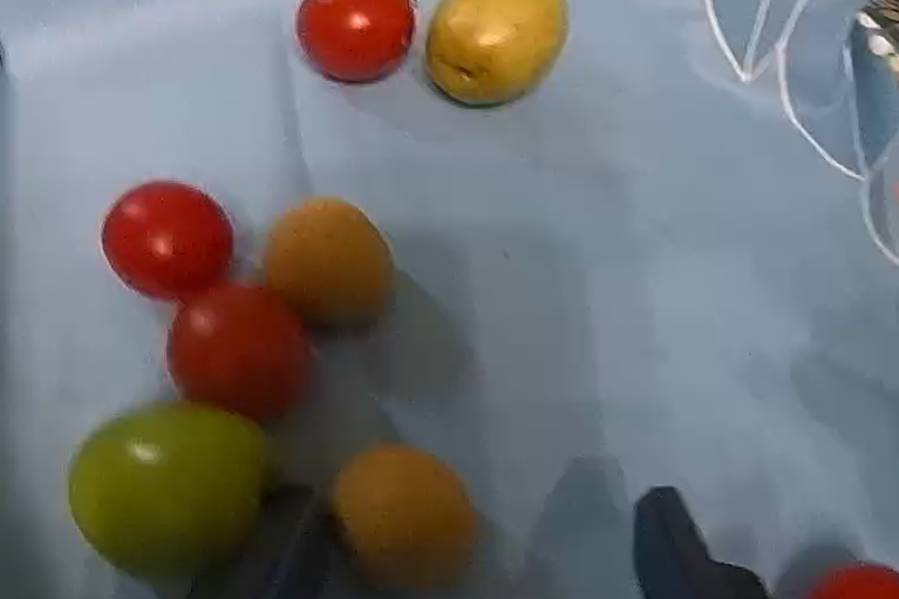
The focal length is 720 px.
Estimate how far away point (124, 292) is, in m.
0.144
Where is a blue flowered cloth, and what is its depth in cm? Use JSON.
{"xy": [608, 284], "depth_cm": 17.0}
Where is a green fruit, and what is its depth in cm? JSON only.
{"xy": [169, 489], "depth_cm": 10.3}
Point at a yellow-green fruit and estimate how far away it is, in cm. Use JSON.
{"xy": [497, 34], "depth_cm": 17.2}
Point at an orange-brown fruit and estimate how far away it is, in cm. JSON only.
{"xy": [403, 515], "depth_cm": 11.6}
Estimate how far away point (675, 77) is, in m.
0.210
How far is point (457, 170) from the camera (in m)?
0.178
